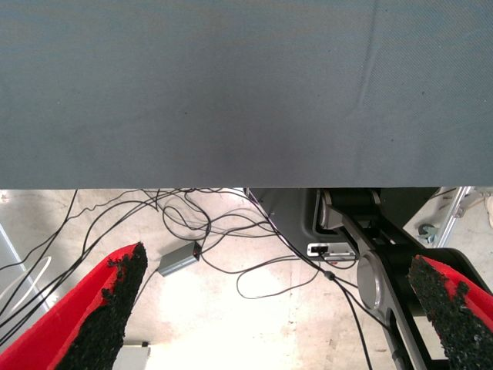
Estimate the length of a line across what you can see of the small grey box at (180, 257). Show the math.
Physical span ≈ 24.1 cm
Endpoints: (158, 269), (201, 248)
Apparent span = √((201 - 158)² + (269 - 248)²) = 48 px
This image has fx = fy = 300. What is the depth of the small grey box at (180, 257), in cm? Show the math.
Distance from the camera = focal length · physical span / apparent span = 300 · 24.1 / 48 = 150.6 cm
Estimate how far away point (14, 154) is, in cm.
23.5
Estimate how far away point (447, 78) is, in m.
0.211
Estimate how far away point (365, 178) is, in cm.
25.3
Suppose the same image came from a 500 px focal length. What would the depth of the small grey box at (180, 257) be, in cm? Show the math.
Distance from the camera = focal length · physical span / apparent span = 500 · 24.1 / 48 = 251.0 cm
